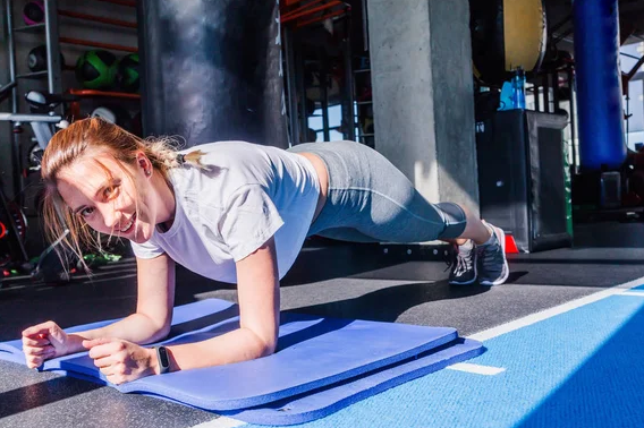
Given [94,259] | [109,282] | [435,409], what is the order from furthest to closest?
[94,259], [109,282], [435,409]

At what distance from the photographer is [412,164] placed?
347 centimetres

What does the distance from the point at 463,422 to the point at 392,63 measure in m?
2.77

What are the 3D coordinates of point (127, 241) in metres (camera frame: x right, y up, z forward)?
(-1.41, -0.20, 4.56)

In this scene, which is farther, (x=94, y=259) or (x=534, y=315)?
(x=94, y=259)

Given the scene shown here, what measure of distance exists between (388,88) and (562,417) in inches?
107

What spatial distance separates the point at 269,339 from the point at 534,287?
55.4 inches

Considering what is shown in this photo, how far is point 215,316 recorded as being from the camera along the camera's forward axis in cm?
198

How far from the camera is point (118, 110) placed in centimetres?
533

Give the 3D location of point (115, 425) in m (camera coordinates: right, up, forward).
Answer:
(-0.36, -0.37, 1.11)

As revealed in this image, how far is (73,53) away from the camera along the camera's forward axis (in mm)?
5695

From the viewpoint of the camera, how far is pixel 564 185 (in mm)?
3799

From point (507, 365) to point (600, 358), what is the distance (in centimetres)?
20

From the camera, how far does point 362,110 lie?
791cm

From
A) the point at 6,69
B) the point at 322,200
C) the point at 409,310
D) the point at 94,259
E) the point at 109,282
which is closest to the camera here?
the point at 322,200

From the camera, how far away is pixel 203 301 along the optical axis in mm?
2257

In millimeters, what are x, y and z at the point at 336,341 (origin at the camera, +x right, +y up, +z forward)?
(33, -296, 1471)

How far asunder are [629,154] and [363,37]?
13.7 ft

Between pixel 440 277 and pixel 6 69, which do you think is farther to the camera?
pixel 6 69

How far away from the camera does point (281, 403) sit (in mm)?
1106

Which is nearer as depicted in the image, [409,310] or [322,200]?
[322,200]

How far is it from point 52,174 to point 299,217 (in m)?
0.55

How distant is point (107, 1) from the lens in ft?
19.2
